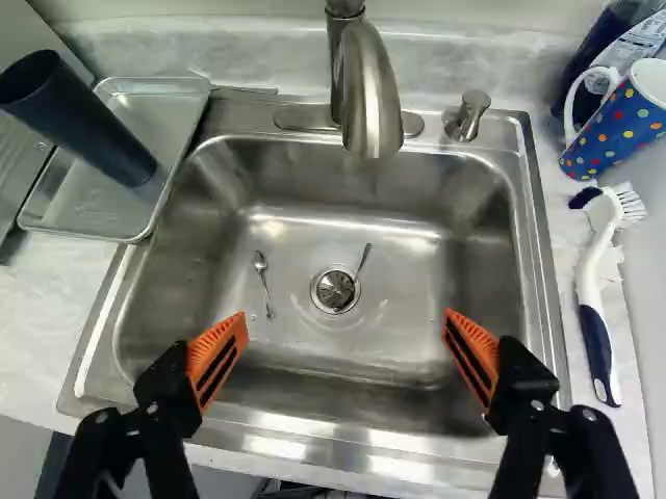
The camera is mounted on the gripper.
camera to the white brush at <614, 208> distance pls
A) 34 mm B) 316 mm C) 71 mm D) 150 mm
B
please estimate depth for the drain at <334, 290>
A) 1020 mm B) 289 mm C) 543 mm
C
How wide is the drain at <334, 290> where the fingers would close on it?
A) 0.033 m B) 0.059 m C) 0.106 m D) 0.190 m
C
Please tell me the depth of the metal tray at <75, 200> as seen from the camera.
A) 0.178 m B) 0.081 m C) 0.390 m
C
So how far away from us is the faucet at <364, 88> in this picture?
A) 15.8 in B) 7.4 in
B
